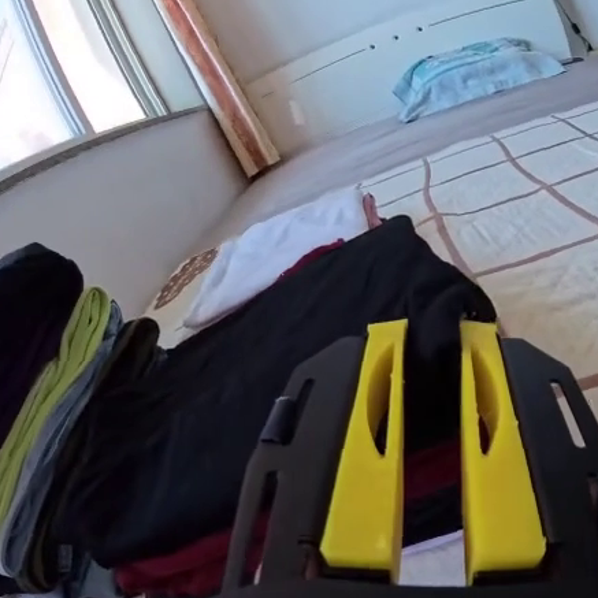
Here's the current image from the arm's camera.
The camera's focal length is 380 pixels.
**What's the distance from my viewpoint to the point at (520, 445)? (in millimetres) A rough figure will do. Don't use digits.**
Sixty-eight millimetres.

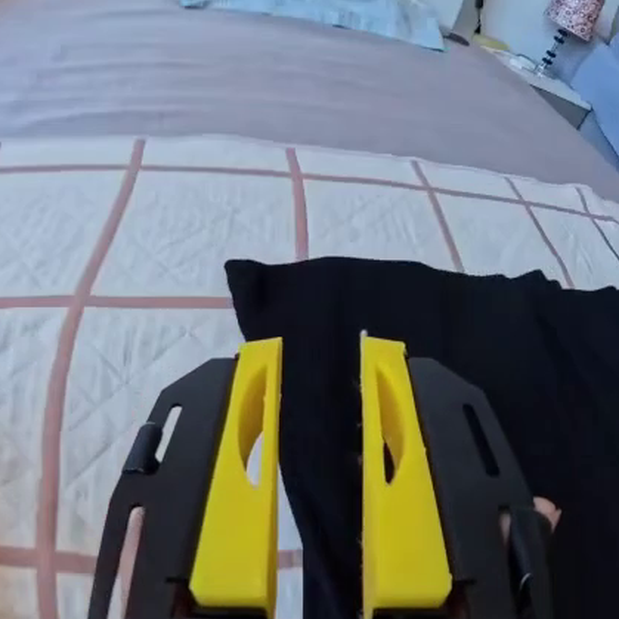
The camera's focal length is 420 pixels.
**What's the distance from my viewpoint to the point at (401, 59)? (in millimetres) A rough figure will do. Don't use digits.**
Nine hundred sixty-three millimetres.

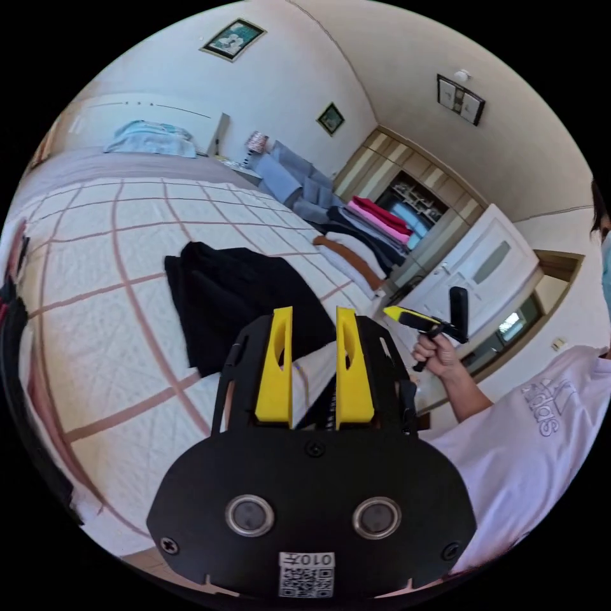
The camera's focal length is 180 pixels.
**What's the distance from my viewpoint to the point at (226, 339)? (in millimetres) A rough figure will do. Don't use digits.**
Two hundred fifty-four millimetres.

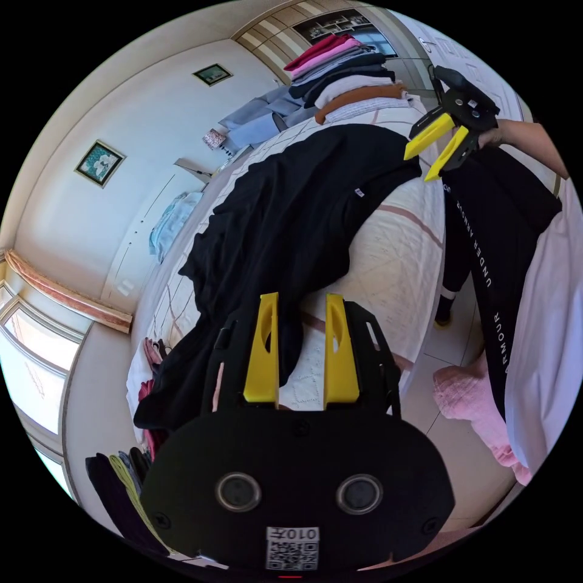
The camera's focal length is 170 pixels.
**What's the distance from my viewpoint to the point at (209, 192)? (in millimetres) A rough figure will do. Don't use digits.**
One thousand one hundred seventy-four millimetres.

